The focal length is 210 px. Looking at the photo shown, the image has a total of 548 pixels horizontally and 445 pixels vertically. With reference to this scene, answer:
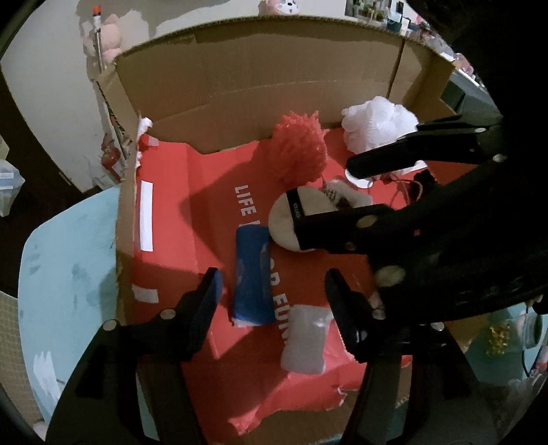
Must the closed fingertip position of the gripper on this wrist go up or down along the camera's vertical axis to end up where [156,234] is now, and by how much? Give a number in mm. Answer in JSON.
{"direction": "up", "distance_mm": 24}

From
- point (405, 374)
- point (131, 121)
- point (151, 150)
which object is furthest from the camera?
point (151, 150)

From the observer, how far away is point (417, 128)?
0.114m

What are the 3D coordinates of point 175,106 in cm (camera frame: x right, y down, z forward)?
(-8.5, -9.8, 15.3)

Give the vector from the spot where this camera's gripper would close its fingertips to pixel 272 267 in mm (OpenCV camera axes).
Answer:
(1, 2, 28)

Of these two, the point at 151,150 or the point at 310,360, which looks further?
the point at 151,150

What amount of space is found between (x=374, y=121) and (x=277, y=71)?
0.325 ft

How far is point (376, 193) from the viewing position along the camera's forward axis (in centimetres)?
19.3

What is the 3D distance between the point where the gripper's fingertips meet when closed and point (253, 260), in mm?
20

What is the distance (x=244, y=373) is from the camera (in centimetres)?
11.3

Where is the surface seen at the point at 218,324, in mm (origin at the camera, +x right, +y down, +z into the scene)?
(-36, 72, 127)

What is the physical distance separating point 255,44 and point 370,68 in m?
0.127

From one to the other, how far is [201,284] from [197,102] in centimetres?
15.1

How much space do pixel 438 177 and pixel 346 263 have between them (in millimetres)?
190

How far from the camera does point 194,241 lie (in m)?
0.149

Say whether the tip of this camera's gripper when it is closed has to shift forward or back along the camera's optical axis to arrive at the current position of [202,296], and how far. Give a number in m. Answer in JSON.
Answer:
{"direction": "back", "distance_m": 0.039}

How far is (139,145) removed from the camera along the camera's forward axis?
0.485ft

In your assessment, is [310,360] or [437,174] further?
[437,174]

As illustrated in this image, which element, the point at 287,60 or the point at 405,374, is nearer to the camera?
the point at 405,374

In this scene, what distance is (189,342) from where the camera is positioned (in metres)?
0.067

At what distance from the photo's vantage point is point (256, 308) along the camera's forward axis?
12.9cm

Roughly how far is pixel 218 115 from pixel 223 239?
0.115 metres

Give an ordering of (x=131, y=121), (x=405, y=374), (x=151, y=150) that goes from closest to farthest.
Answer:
(x=405, y=374)
(x=131, y=121)
(x=151, y=150)

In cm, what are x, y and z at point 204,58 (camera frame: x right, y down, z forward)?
(-5.4, -12.7, 12.5)

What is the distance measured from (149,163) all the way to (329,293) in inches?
6.65

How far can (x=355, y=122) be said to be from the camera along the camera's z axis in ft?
0.596

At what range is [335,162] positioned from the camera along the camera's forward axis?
209 mm
